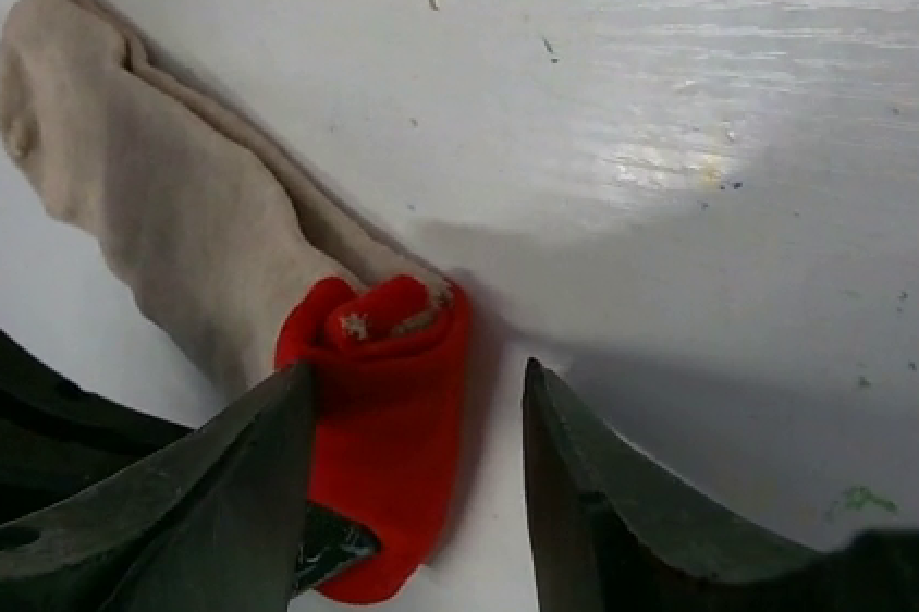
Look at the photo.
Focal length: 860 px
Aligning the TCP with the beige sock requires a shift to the left.
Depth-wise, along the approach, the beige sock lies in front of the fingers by 58 millimeters.
